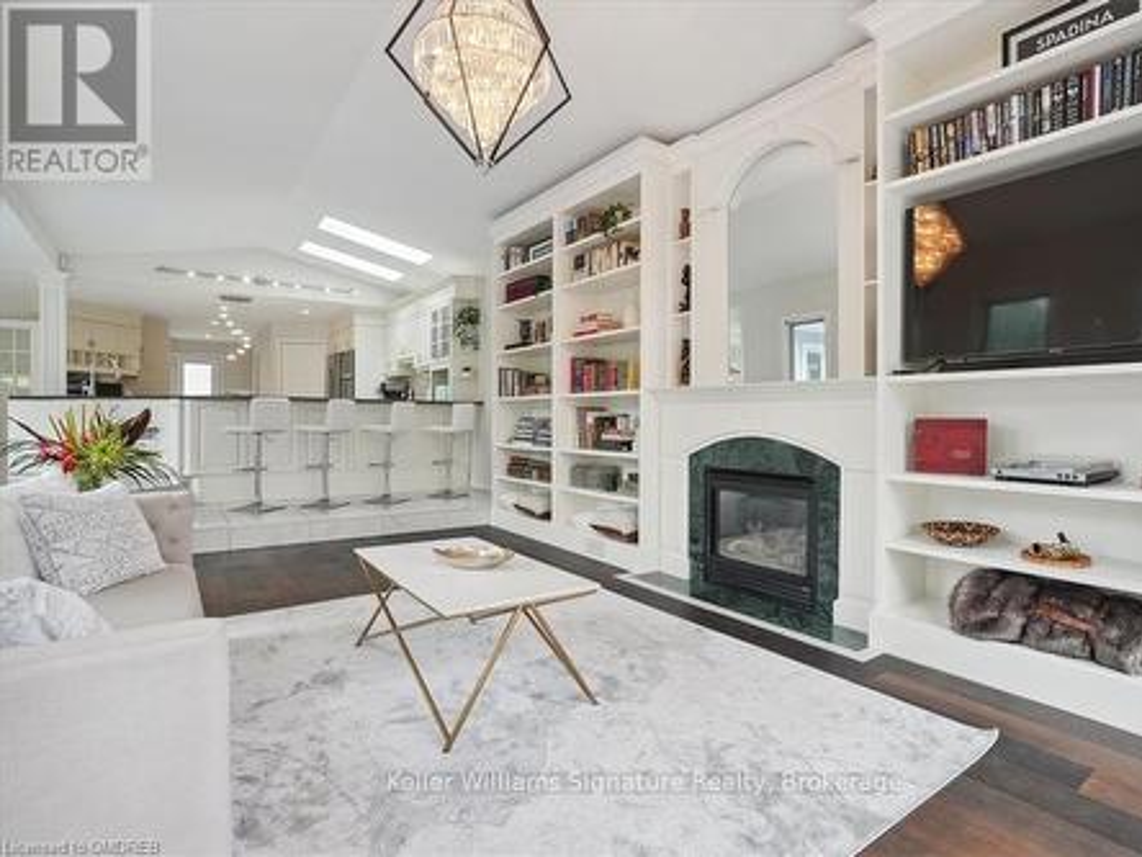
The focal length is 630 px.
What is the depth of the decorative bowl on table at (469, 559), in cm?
249.8
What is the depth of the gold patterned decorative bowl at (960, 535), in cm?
261.7
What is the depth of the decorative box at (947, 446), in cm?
268.4
